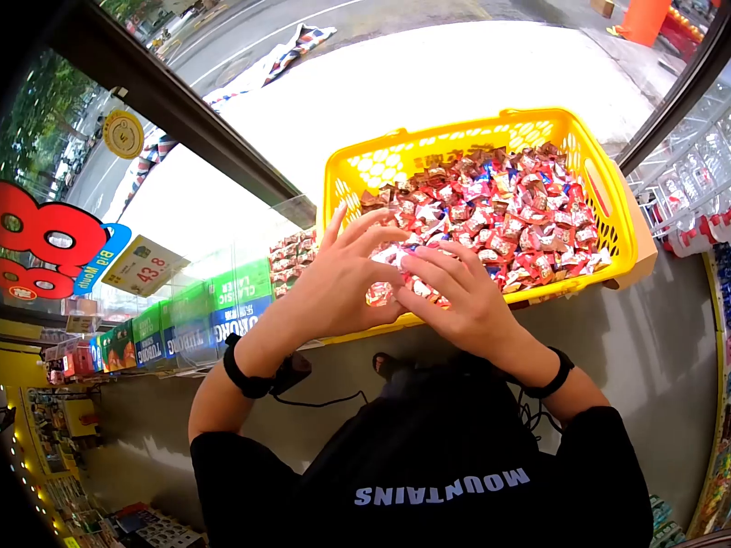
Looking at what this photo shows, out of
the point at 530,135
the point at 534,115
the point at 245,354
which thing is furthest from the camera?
the point at 530,135

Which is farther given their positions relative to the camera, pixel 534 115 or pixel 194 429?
pixel 534 115

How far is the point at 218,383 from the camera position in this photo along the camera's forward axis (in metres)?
0.264

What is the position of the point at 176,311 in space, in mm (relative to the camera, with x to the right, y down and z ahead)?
(-689, 126, 838)

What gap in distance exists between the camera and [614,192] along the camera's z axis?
291 millimetres

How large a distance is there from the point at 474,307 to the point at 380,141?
32.0 centimetres

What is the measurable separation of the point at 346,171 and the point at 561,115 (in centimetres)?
40.6

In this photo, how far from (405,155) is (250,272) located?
1.737ft

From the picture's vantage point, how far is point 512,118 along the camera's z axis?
37.0 cm

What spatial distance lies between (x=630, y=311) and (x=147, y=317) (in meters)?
2.787

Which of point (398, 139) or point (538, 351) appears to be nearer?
point (538, 351)

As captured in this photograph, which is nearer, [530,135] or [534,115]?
[534,115]

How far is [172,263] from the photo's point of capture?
70.6 cm

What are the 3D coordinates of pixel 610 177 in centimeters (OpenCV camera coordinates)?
(37.8, -16.1, 29.3)

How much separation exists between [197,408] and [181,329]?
715 mm

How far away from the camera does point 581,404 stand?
0.270 meters

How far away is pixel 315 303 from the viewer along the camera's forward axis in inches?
9.89

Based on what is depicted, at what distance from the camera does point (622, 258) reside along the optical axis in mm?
291

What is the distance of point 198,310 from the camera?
800 millimetres

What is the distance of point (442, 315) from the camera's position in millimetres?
258

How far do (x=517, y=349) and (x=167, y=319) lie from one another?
110.9 cm

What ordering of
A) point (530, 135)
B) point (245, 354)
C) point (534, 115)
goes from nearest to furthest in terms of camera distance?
point (245, 354)
point (534, 115)
point (530, 135)

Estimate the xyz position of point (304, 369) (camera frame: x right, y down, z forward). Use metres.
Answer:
(-0.076, 0.114, 0.322)
